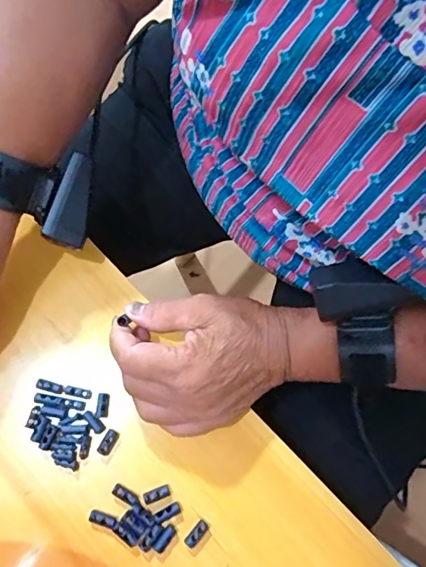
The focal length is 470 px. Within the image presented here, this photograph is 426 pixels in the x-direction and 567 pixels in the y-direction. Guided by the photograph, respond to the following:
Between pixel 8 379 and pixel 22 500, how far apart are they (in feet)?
0.284

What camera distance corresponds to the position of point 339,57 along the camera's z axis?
8.22 inches

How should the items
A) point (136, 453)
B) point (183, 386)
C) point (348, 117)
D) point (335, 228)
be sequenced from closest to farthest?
point (348, 117), point (335, 228), point (183, 386), point (136, 453)

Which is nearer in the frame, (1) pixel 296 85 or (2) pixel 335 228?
(1) pixel 296 85

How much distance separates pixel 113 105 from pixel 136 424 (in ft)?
0.905

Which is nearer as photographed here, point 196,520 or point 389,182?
point 389,182

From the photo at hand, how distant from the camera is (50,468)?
340 millimetres

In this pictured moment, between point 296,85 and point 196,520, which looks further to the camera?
point 196,520

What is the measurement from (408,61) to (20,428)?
334 mm

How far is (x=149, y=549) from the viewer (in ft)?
1.066

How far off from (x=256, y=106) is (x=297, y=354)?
0.539ft

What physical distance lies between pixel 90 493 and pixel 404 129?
0.306 metres

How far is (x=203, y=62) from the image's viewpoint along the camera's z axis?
256 mm

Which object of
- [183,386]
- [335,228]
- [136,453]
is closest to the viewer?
[335,228]

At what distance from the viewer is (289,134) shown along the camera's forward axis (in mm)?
254

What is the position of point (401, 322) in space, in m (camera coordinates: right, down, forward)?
(0.122, 0.026, 0.307)

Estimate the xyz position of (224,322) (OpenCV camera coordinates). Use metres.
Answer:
(0.008, 0.026, 0.317)

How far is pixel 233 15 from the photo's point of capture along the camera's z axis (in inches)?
9.05

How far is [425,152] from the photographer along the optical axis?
0.718ft

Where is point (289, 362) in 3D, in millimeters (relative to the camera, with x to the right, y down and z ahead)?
(53, 54, 327)

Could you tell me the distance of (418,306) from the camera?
0.303 m

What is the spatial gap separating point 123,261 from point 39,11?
0.228 metres

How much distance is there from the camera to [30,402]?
13.81 inches
